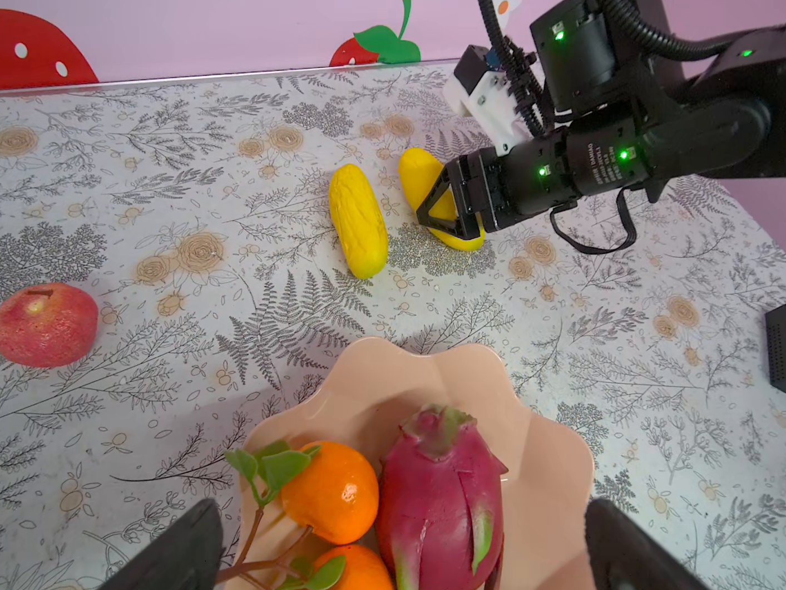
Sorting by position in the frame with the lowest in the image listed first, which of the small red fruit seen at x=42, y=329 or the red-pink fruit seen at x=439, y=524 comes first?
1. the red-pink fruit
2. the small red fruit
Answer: 1.
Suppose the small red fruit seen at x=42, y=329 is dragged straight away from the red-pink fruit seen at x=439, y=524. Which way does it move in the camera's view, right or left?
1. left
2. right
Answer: 1.
